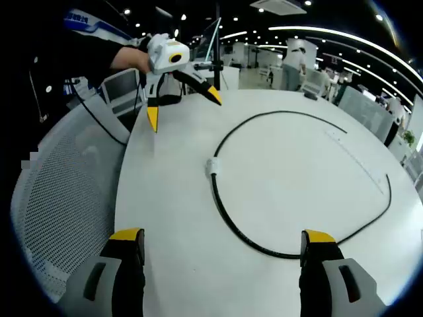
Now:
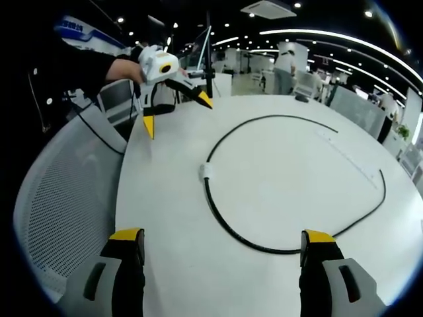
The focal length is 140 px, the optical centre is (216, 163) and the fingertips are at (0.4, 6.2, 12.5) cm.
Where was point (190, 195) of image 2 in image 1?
[195, 191]
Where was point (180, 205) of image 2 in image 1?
[185, 202]
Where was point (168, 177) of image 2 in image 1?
[172, 172]
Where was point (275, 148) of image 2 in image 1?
[284, 145]
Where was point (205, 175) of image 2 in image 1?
[212, 170]
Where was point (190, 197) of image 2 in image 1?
[195, 193]
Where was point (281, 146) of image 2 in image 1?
[291, 144]
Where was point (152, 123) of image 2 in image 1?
[156, 114]
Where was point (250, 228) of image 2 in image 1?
[258, 229]
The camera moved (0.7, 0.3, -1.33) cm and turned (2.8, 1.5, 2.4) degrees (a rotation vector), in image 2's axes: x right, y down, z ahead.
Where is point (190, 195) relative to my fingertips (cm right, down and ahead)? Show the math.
Match in image 1: (195, 191)
Lens distortion: small
Without the rotation = (195, 191) rotated by (-2.8, -1.5, -2.4) degrees = (192, 199)
Disparity in y = 199 - 195 = 4 px, too small to triangulate
Depth: about 21.8 cm
Right of the camera: about -4.3 cm
Down from the camera: about 5.1 cm
Offset = (right, down, depth) - fingertips = (-4.3, 5.1, 21.8) - (0.4, 6.2, 12.5) = (-4.7, -1.1, 9.3) cm
If I closed now, would that point be between the fingertips? no
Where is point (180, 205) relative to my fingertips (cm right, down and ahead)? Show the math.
Match in image 1: (185, 202)
Lens distortion: small
Without the rotation = (185, 202) rotated by (-2.8, -1.5, -2.4) degrees = (182, 211)
Disparity in y = 211 - 205 = 6 px, too small to triangulate
Depth: about 20.3 cm
Right of the camera: about -5.5 cm
Down from the camera: about 6.5 cm
Offset = (right, down, depth) - fingertips = (-5.5, 6.5, 20.3) - (0.4, 6.2, 12.5) = (-5.9, 0.3, 7.8) cm
If I closed now, would that point be between the fingertips? no
